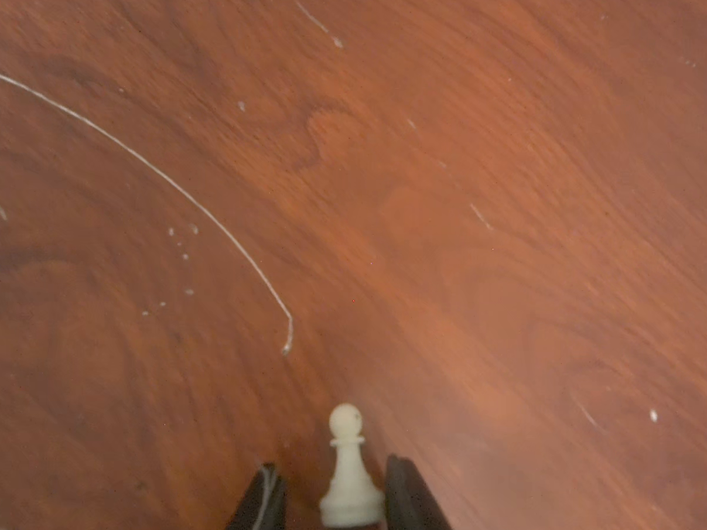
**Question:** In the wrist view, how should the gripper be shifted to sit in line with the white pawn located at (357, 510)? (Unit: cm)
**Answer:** 0.4 centimeters right, 0.3 centimeters down

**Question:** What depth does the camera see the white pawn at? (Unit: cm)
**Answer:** 9.0 centimeters

